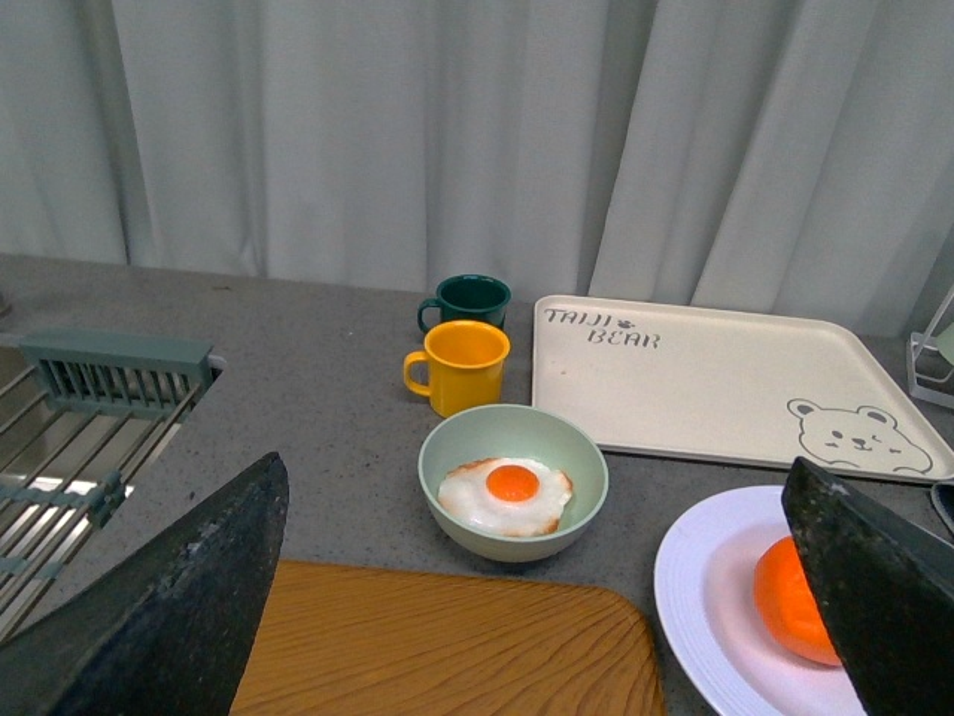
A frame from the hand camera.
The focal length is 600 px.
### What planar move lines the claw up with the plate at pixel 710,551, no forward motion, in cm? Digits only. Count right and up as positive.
[15.1, -24.6]

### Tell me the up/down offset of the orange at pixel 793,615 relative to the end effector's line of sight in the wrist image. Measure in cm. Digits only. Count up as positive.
-23.4

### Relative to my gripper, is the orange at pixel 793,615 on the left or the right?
right

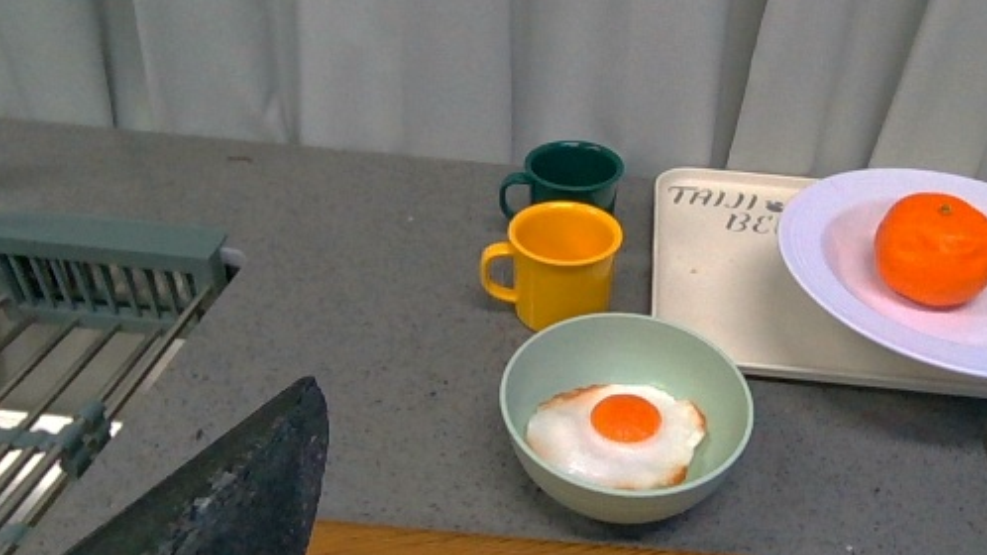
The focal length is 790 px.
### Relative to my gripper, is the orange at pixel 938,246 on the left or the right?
right

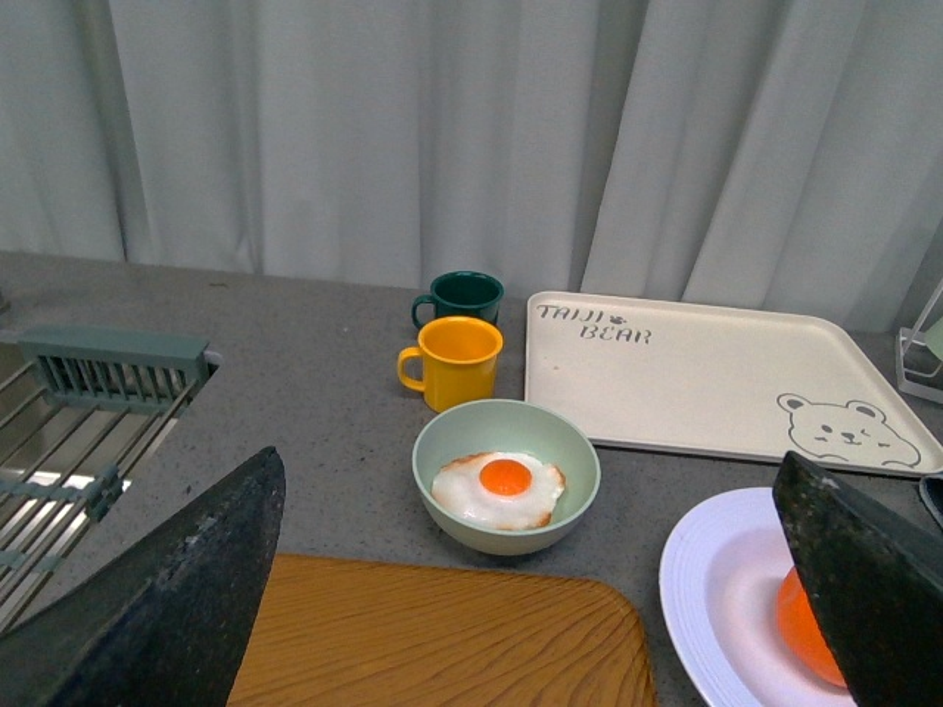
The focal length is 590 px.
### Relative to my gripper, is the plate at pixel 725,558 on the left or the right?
right

